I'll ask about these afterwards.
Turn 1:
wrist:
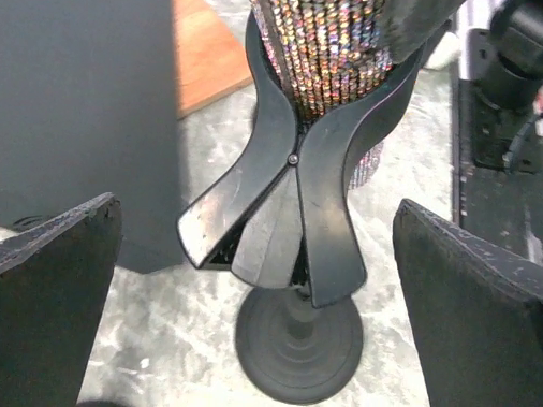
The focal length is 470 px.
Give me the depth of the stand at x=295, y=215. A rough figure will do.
12 cm
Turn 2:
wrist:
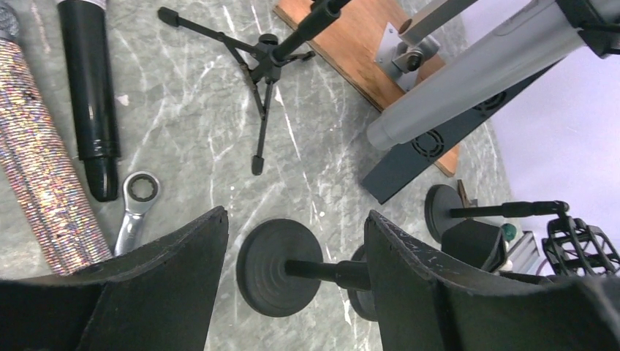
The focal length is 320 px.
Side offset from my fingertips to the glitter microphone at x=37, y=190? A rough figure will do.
19 cm left
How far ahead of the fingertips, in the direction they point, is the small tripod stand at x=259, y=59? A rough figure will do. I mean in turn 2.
22 cm
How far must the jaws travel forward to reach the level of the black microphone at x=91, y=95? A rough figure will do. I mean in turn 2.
13 cm
